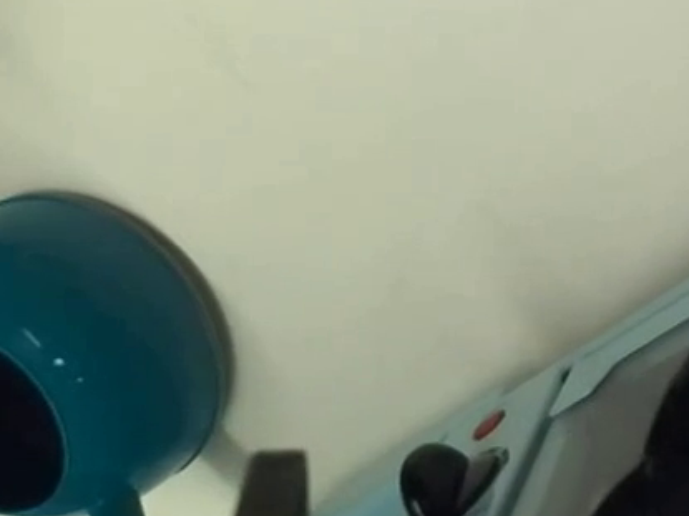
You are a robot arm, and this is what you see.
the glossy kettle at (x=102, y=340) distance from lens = 412 millimeters
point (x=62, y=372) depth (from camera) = 404 millimeters
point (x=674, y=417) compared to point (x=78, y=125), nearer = Point (x=674, y=417)
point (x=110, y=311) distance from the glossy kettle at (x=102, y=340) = 11 millimeters
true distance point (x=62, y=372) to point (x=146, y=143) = 86 millimeters
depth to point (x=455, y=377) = 428 millimeters
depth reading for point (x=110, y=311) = 416 millimeters
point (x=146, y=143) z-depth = 431 millimeters
